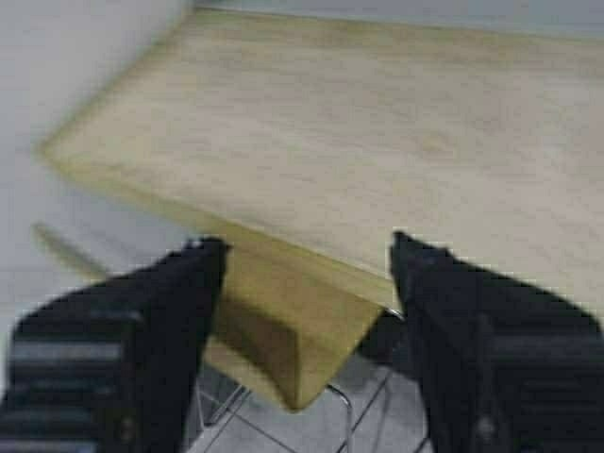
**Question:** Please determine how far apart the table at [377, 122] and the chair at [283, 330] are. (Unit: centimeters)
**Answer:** 39.5 centimeters

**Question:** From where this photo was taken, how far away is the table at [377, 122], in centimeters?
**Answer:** 96.2 centimeters

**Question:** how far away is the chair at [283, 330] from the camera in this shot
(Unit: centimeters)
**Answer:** 105.7 centimeters

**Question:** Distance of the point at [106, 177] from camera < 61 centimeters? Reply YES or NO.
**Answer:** NO

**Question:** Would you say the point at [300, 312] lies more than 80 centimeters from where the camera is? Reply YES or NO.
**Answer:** YES

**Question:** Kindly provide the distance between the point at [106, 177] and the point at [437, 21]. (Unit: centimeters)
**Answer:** 64.8 centimeters

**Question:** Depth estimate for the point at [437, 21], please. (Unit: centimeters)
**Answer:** 108.7 centimeters

